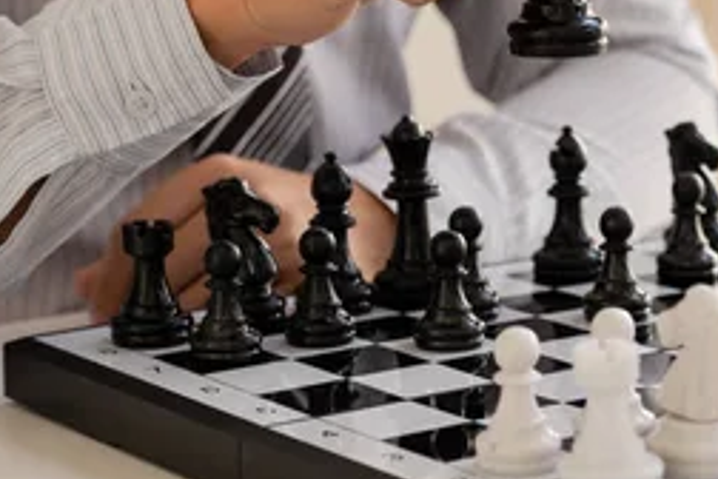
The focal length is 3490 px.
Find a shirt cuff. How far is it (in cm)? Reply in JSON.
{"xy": [135, 58], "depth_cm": 106.7}
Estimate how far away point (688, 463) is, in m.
0.879
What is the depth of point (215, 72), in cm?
107.3
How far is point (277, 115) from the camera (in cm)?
132.1
